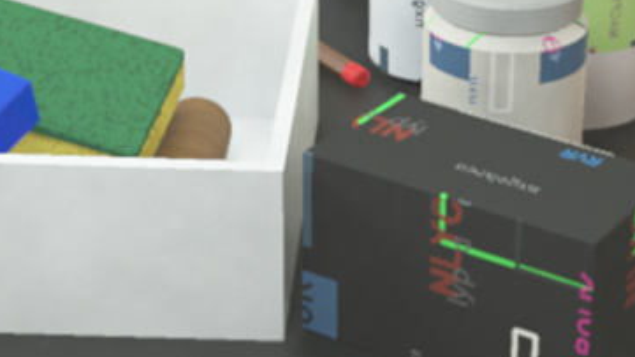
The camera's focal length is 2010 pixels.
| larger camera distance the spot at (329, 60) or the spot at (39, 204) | The spot at (329, 60) |
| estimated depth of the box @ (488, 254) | 0.74 m |
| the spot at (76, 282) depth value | 0.79 m |
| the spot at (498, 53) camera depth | 0.83 m |
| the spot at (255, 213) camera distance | 0.77 m |
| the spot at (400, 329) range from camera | 0.78 m |
